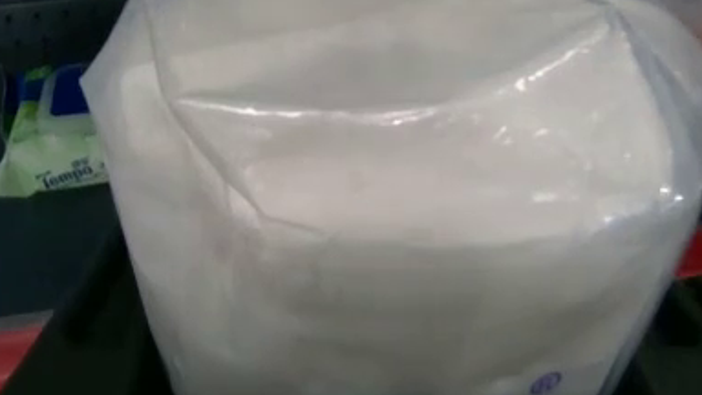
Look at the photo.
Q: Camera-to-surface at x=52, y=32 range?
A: about 54.2 cm
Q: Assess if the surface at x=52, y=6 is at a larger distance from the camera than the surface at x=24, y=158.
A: yes
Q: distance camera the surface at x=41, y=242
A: about 39.3 cm
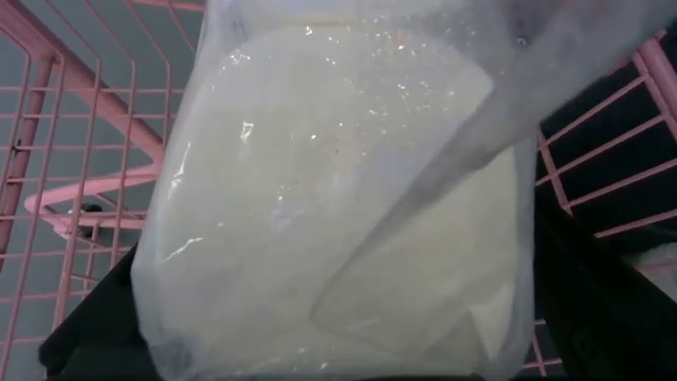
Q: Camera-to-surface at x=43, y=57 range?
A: about 27.2 cm
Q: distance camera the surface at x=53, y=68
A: about 28.4 cm
